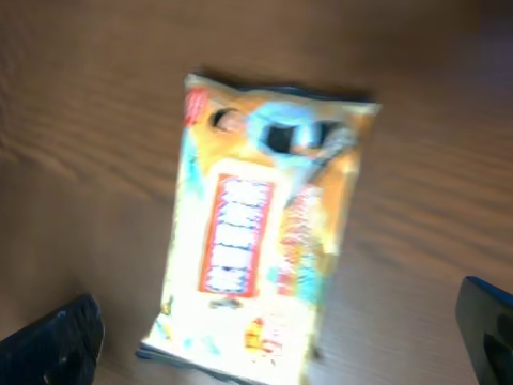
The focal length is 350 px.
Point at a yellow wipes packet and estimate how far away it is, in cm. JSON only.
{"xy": [269, 167], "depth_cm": 22.1}
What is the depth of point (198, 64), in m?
0.262
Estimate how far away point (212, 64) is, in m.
0.260
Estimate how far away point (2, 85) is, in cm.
29.2
